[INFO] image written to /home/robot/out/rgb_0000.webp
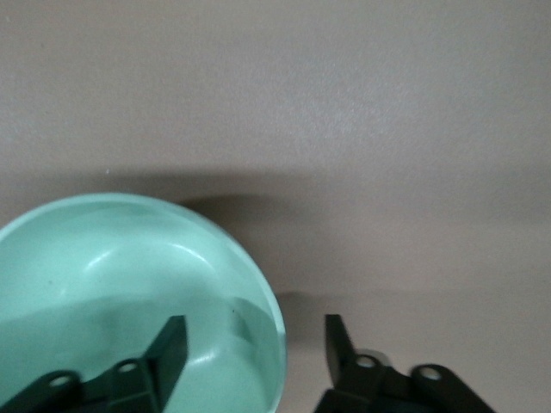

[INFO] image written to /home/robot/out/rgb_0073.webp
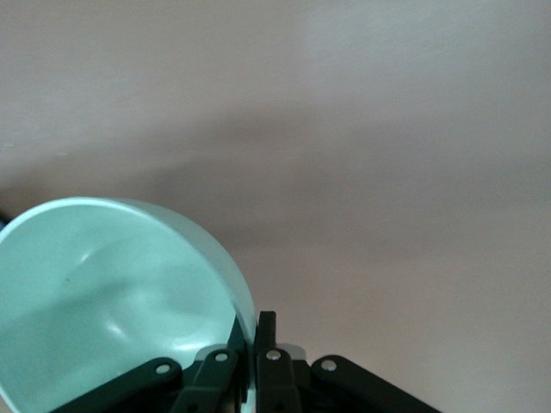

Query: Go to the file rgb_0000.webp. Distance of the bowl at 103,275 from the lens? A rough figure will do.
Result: Around 17 centimetres
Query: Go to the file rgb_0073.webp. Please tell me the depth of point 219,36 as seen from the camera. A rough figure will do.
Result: Around 28 centimetres
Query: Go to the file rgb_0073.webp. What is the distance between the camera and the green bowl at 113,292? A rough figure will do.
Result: Around 19 centimetres
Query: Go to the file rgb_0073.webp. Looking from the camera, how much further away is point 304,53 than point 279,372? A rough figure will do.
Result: Around 17 centimetres
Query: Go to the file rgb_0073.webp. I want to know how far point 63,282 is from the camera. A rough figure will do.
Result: Around 18 centimetres
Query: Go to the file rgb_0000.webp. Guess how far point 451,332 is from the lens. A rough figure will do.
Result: Around 19 centimetres
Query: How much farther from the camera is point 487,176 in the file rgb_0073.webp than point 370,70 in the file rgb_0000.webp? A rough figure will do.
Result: 13 centimetres
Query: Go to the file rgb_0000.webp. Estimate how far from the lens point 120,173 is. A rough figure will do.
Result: Around 17 centimetres
